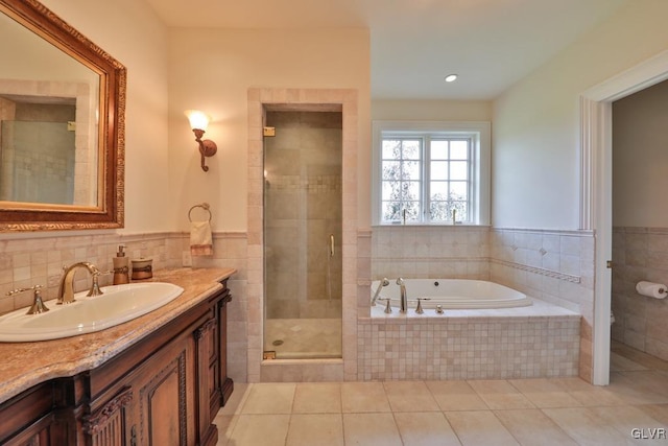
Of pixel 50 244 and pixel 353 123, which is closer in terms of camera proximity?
pixel 50 244

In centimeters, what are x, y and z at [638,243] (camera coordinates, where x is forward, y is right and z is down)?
(244, 281, 19)

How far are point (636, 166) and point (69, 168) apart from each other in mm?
4241

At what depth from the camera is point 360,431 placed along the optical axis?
5.11 feet

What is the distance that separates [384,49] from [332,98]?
72 cm

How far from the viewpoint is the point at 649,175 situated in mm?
2354

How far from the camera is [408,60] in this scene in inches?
93.9

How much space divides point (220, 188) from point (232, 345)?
1.21 meters

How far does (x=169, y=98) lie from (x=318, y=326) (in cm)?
217

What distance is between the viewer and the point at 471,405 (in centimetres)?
177

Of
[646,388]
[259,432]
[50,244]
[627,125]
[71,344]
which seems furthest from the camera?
[627,125]

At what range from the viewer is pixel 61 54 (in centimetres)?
123

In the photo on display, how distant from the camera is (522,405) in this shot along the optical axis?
1769mm

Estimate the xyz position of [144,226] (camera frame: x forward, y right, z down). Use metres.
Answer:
(1.76, -1.27, 0.02)

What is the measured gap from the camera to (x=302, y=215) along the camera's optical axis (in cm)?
242

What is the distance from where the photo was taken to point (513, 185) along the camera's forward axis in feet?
9.35

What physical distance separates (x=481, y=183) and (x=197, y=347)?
3324 mm

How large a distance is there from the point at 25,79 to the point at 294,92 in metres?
1.40

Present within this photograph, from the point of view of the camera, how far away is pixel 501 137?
3037mm

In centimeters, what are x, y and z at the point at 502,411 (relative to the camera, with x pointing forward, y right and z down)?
(172, 110, 123)

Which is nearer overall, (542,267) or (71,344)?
(71,344)

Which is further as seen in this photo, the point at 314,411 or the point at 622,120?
the point at 622,120

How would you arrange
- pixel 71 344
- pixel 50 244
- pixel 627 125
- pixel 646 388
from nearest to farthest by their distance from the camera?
pixel 71 344, pixel 50 244, pixel 646 388, pixel 627 125
